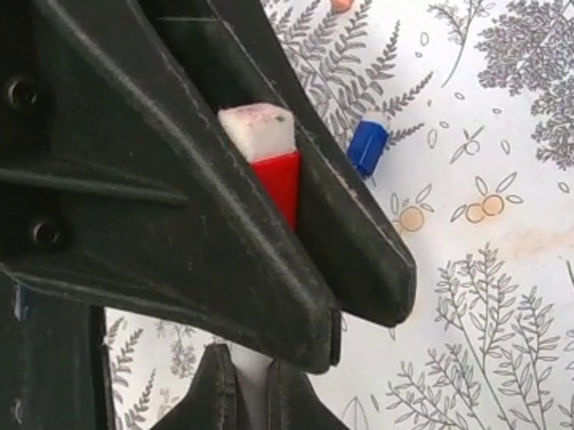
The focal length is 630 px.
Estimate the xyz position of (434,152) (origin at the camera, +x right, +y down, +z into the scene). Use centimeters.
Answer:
(6.8, -2.8, 30.0)

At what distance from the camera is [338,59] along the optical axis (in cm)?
35.9

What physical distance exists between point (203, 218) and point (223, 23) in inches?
1.62

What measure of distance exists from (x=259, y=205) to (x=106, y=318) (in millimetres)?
305

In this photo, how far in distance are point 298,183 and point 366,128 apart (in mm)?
203

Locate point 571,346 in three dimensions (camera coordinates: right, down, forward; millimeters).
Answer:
(106, 49, 233)

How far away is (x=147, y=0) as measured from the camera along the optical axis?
135mm

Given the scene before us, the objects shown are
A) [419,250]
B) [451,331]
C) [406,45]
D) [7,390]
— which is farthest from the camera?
[7,390]

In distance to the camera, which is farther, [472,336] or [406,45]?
[406,45]

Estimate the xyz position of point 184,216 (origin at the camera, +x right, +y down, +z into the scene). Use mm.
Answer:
(-18, 0, 109)

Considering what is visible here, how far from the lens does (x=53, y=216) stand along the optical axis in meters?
0.136

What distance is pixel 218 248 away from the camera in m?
0.106

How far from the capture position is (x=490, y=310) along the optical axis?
255mm

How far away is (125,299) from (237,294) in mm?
27

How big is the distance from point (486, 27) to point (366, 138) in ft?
0.252

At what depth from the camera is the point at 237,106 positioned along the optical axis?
0.404ft

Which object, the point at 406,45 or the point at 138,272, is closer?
the point at 138,272

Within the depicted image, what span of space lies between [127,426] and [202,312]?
0.836ft

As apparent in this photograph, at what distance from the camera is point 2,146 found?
0.411ft

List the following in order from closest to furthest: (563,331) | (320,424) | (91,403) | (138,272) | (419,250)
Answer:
(320,424) < (138,272) < (563,331) < (419,250) < (91,403)

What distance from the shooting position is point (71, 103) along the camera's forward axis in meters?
0.122

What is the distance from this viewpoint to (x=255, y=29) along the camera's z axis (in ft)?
0.419

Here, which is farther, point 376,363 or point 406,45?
point 406,45
